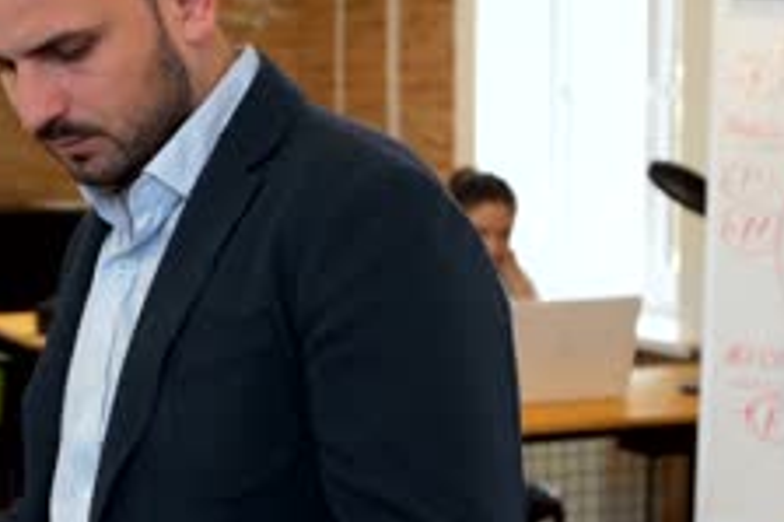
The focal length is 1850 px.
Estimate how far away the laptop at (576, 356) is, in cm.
425.0
